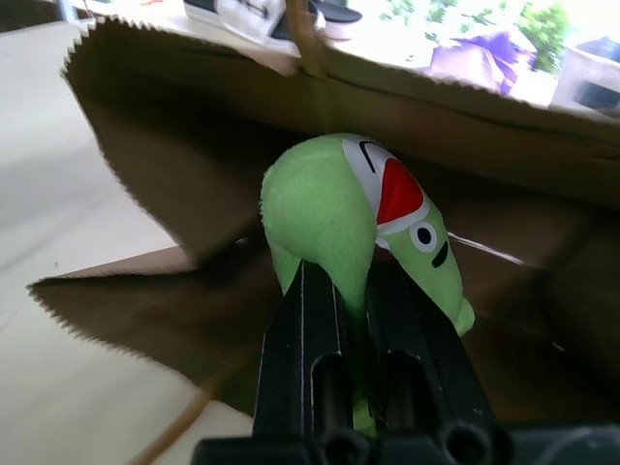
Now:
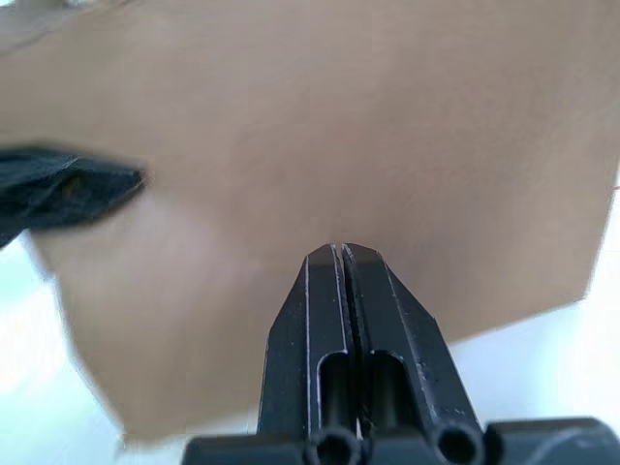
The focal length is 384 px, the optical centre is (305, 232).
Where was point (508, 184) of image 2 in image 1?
out of view
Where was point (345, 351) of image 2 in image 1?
on the gripper
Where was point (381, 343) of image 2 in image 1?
on the gripper
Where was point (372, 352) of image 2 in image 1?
on the gripper
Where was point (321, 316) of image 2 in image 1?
on the gripper
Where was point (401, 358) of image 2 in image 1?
on the gripper
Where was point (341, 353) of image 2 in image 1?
on the gripper
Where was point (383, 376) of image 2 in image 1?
on the gripper
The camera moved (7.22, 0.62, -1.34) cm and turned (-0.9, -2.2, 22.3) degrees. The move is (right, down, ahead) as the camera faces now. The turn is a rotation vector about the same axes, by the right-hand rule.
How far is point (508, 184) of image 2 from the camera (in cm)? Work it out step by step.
Match in image 1: out of view, so can't triangulate
Depth ~ 10.1 cm
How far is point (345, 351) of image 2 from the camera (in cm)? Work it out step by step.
Match in image 1: it moves with the camera, so can't triangulate
Depth ~ 6.2 cm
